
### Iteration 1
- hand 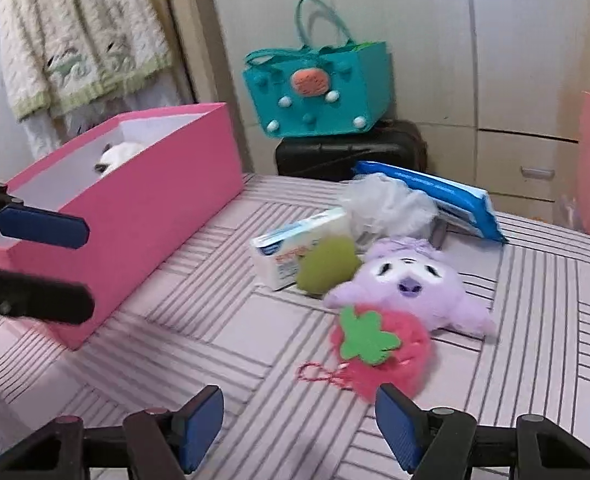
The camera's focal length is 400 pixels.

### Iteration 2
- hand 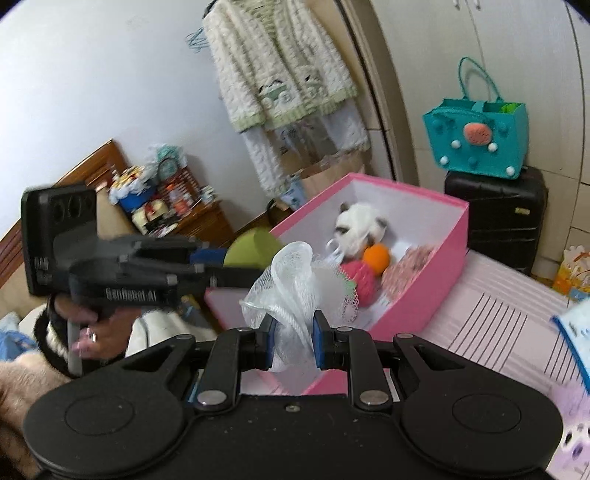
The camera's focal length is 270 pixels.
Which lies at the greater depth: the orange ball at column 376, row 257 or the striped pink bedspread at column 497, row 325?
orange ball
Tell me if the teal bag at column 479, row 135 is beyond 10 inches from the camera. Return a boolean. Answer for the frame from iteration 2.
True
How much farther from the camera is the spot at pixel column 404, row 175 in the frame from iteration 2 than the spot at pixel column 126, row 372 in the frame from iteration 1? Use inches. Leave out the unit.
40
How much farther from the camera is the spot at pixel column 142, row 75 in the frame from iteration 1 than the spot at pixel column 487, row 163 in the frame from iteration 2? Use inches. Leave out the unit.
24
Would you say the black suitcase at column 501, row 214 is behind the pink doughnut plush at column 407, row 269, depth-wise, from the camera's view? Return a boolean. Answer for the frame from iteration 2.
True
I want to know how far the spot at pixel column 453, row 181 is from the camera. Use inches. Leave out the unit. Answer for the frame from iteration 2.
29
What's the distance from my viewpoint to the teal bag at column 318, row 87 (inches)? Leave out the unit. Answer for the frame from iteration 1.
35
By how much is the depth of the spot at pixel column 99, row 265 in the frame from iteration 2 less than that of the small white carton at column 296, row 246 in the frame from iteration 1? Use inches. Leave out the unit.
6
